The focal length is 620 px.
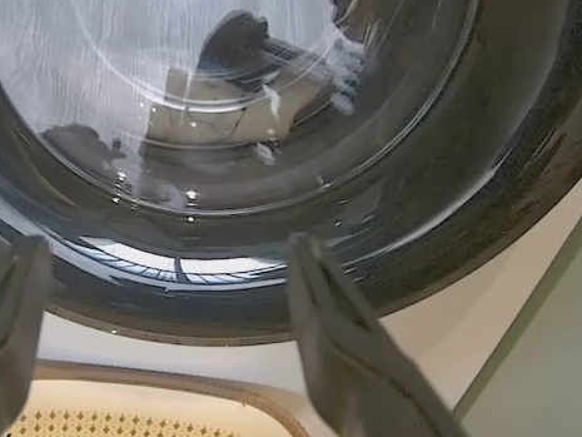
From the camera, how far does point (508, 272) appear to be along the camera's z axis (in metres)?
0.518

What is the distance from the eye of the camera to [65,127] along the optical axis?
397 mm

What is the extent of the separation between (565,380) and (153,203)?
1.378 feet

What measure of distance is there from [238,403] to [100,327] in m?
0.162

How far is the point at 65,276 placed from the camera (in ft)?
1.369

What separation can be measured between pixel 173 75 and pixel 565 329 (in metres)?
0.401

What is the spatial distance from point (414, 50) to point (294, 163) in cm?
10.6

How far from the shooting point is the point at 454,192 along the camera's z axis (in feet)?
1.363

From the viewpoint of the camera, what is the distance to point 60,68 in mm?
371

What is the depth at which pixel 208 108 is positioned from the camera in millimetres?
403

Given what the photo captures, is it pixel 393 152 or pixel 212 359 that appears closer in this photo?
pixel 393 152

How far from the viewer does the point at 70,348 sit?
0.508 metres

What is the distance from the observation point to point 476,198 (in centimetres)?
41.6

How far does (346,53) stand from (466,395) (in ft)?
1.213

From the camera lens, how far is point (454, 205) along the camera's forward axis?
0.419 metres

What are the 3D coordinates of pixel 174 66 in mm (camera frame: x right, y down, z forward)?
(-74, -97, 381)

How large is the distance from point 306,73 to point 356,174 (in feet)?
0.252

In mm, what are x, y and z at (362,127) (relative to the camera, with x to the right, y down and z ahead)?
(45, -60, 411)

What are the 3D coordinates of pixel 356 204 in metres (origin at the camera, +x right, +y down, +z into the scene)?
(0.042, -0.010, 0.428)
